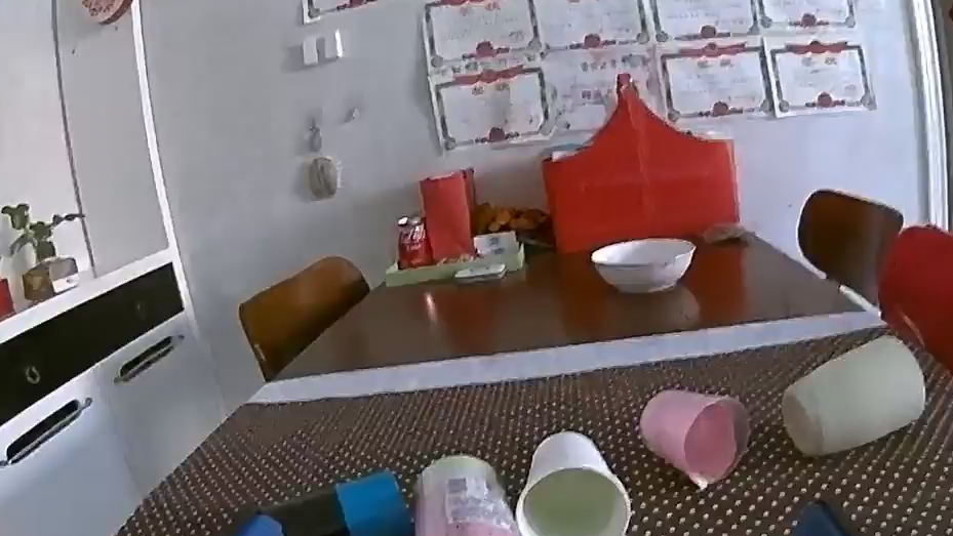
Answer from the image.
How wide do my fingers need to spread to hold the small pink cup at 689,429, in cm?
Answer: 8.6 centimeters.
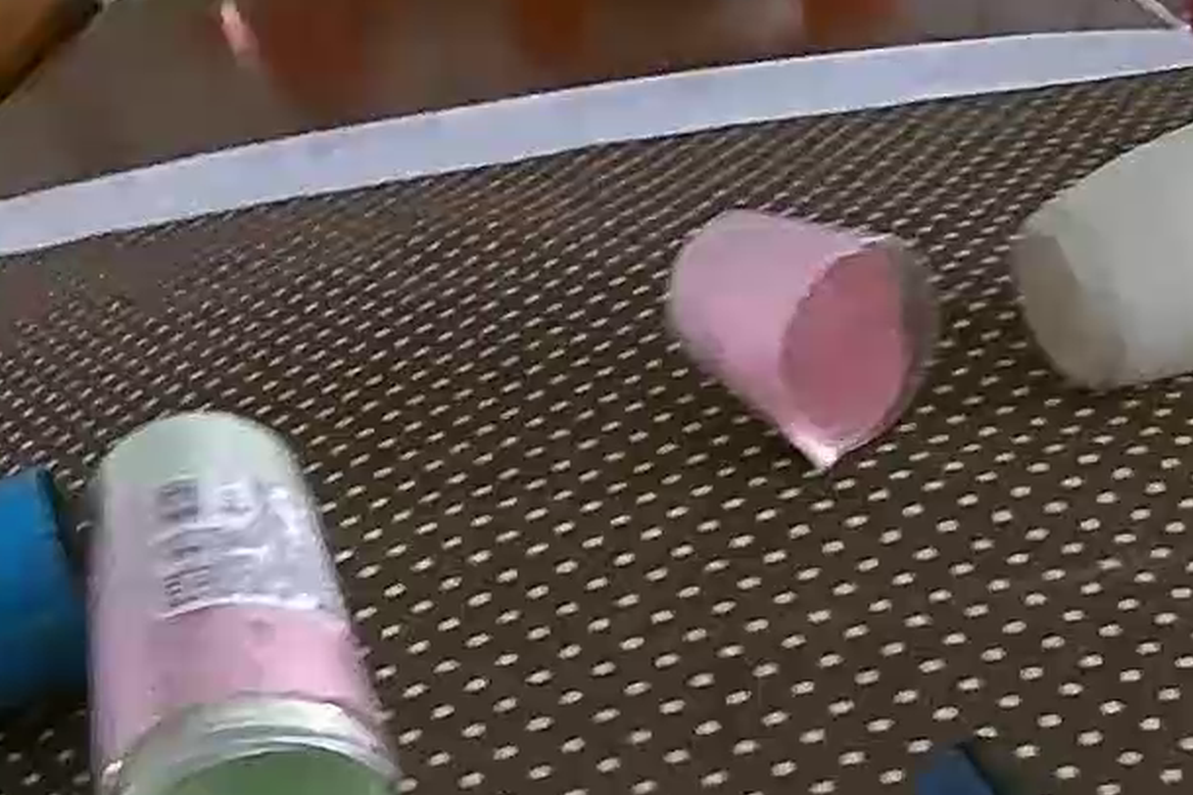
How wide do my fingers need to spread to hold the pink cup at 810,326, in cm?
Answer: 8.7 centimeters.
